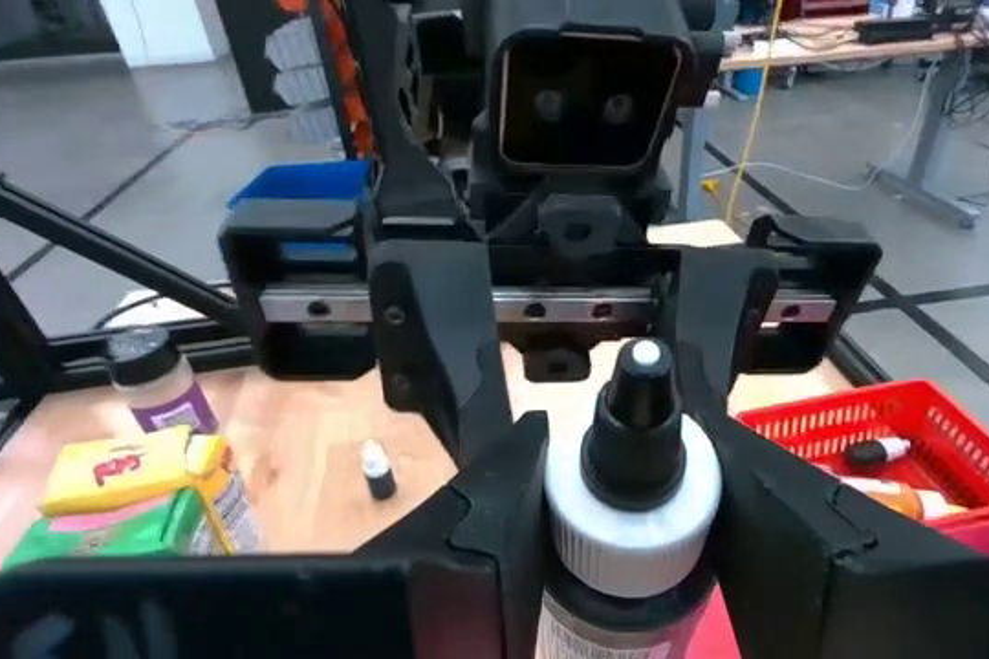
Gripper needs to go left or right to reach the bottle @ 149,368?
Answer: Left.
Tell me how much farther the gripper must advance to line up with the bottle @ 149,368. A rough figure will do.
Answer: 28 centimeters.
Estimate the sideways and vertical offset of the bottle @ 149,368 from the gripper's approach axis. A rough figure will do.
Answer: Left 30 centimeters and down 11 centimeters.
